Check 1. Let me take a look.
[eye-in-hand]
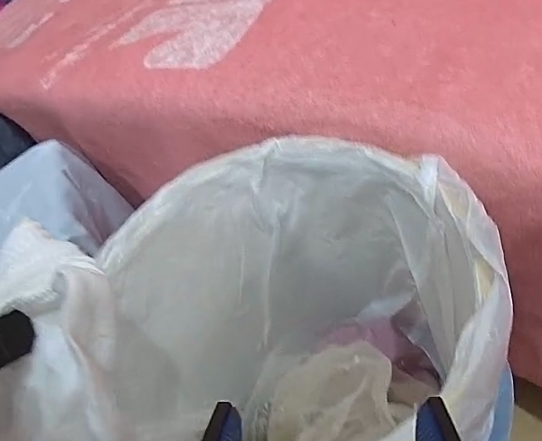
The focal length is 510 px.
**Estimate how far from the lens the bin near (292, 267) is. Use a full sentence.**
Judging by eye, the bin near (292, 267) is 41.7 cm from the camera.

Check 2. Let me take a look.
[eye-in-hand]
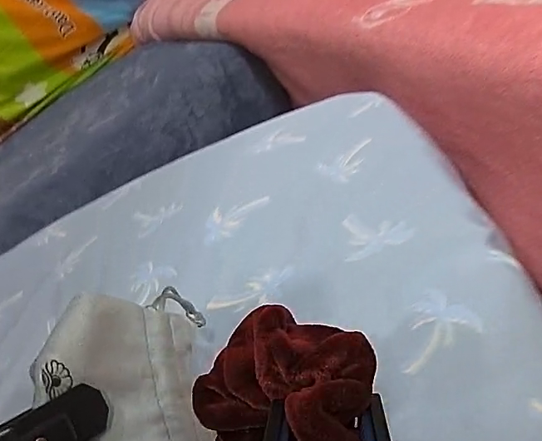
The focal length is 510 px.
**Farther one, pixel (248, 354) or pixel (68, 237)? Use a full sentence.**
Of pixel (248, 354) and pixel (68, 237), the more remote from the camera is pixel (68, 237).

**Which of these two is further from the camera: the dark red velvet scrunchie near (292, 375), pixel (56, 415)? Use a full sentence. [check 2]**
Seen from the camera, of the dark red velvet scrunchie near (292, 375) and pixel (56, 415) the further one is pixel (56, 415).

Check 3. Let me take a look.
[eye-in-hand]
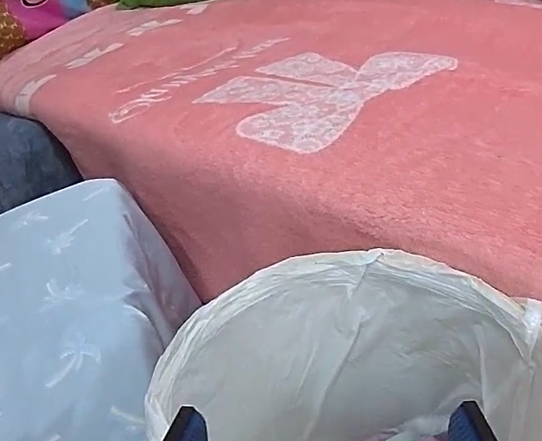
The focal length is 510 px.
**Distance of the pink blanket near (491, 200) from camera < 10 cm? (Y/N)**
N

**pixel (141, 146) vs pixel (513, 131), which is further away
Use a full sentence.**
Looking at pixel (141, 146) and pixel (513, 131), the one further back is pixel (141, 146).

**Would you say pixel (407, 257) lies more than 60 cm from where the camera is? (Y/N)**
N

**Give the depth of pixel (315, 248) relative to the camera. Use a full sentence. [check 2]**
The z-distance from the camera to pixel (315, 248) is 32.9 cm.

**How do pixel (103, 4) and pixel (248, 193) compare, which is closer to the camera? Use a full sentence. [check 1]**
Looking at pixel (103, 4) and pixel (248, 193), what sits nearer the lens is pixel (248, 193).

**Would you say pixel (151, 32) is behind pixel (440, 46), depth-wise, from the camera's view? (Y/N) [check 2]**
Y

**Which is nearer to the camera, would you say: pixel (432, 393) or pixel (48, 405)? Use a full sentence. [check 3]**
Of pixel (432, 393) and pixel (48, 405), the lower depth value goes to pixel (48, 405).

